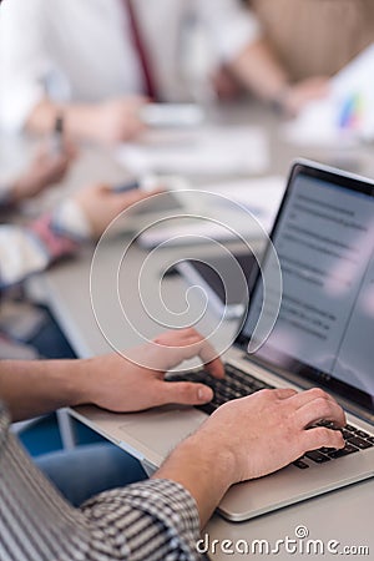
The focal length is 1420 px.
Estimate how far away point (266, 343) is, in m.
1.672
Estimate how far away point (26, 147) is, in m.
2.696
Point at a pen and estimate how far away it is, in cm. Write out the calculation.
Location: (57, 136)
Edge pixels: (56, 155), (59, 115)
Span in the image = sqrt((59 - 56)^2 + (155 - 115)^2) = 40 px
Real span: about 6.8 cm
Distance from the camera = focal length * real span / span in the image = 1420 * 6.8 / 40 = 241.4 cm
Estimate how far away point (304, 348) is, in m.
1.626
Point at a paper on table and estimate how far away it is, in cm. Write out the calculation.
Location: (198, 151)
Edge pixels: (117, 155), (267, 148)
Span in the image = sqrt((267 - 117)^2 + (155 - 148)^2) = 150 px
Real span: about 27.4 cm
Distance from the camera = focal length * real span / span in the image = 1420 * 27.4 / 150 = 259.4 cm
